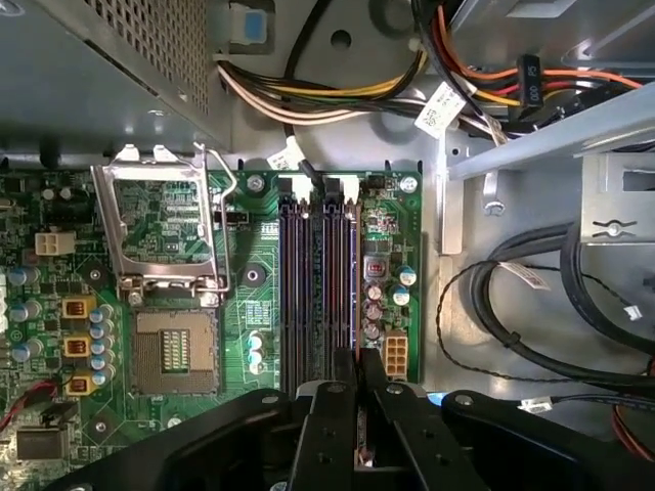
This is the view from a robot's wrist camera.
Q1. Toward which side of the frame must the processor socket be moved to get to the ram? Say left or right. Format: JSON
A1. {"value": "right"}

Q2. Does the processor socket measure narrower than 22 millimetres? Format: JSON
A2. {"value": false}

